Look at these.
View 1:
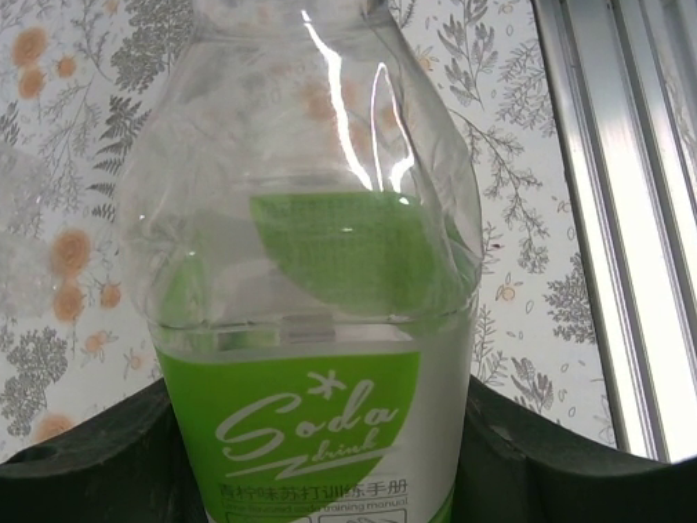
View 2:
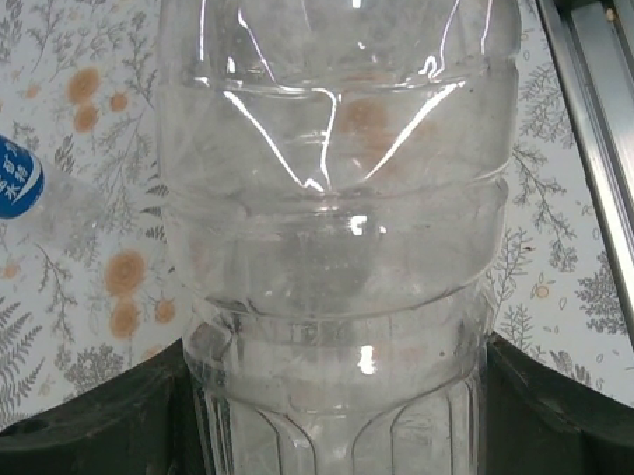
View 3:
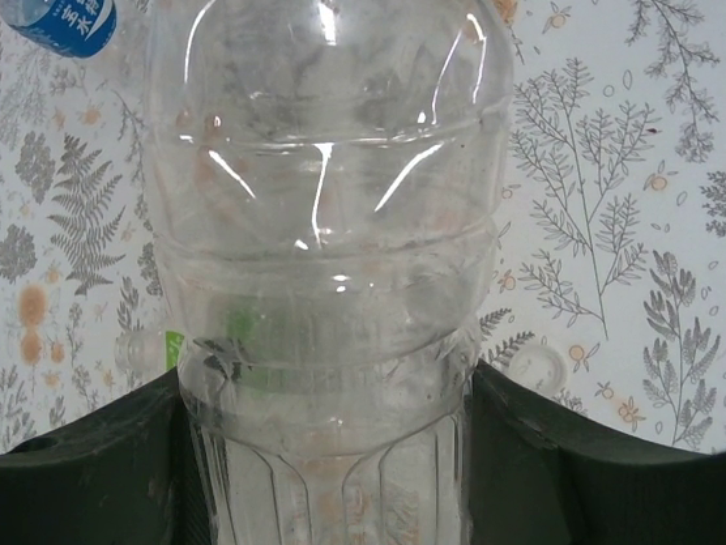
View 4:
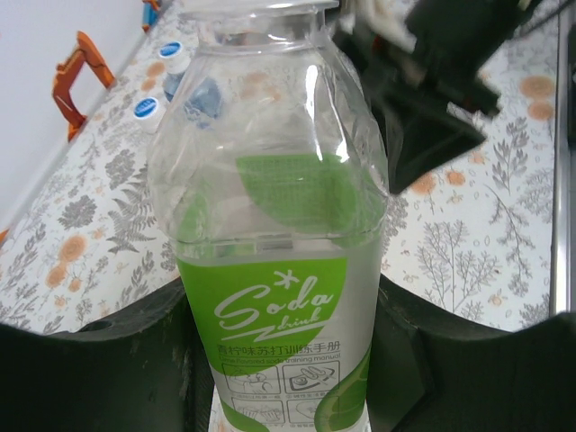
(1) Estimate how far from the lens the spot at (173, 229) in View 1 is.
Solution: About 0.083 m from the camera.
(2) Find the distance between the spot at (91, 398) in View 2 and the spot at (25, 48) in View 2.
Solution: My estimate is 0.637 m.
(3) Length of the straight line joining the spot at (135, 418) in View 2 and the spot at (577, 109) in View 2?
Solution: Roughly 0.382 m.
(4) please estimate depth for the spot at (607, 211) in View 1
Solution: I'd estimate 0.331 m.
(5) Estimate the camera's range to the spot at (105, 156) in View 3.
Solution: About 0.459 m.
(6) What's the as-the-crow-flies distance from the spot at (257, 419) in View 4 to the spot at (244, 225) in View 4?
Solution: Looks like 0.067 m.
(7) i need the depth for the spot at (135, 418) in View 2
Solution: It's roughly 0.084 m from the lens.
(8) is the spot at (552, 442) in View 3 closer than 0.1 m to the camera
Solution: Yes.
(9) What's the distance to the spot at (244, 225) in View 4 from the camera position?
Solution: The spot at (244, 225) in View 4 sits about 0.075 m away.
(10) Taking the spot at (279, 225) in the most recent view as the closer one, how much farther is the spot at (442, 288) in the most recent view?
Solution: About 0.287 m further away.
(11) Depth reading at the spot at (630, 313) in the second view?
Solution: Its depth is about 0.328 m.
